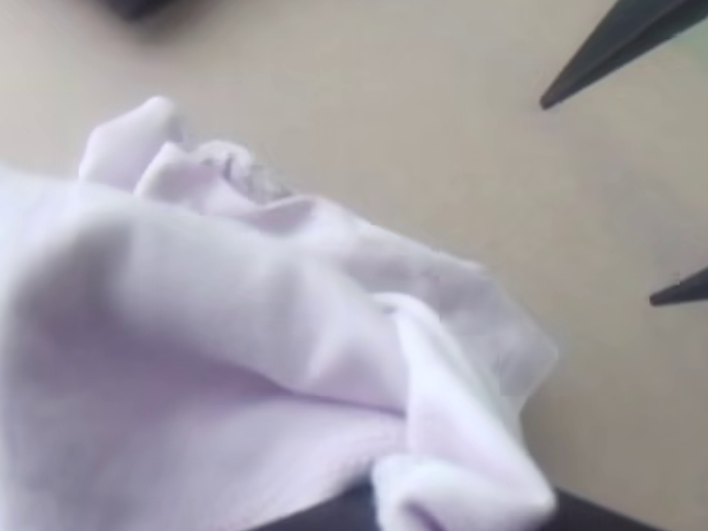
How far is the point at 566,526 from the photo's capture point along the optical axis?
0.07 meters

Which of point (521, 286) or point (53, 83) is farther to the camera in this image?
point (521, 286)

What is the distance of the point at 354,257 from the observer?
20.7cm

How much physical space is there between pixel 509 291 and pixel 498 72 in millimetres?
155

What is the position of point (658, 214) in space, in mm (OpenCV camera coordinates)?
(201, -37, 399)

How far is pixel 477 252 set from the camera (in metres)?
0.32

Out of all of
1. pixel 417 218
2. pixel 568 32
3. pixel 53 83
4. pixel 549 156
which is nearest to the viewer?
pixel 53 83

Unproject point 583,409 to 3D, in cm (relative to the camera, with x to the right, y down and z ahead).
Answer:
(11.3, 7.2, 30.2)

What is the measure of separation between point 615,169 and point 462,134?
120 mm

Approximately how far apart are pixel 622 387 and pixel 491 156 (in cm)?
14.6

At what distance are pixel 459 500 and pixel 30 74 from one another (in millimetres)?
274

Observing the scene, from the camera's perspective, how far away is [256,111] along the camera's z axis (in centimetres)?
30.2

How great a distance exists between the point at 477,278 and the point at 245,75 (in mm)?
165

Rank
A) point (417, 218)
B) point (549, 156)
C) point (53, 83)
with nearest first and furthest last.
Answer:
point (53, 83)
point (417, 218)
point (549, 156)

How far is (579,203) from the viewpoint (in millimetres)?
368

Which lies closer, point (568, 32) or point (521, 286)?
point (521, 286)

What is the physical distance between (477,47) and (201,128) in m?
0.20

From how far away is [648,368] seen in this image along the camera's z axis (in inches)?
13.12

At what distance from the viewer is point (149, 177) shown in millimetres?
199

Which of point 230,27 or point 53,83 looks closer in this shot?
point 53,83

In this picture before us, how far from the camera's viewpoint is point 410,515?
75 millimetres

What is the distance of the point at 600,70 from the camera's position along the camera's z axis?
0.661 feet

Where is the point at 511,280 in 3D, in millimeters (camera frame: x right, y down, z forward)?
(79, 7, 319)
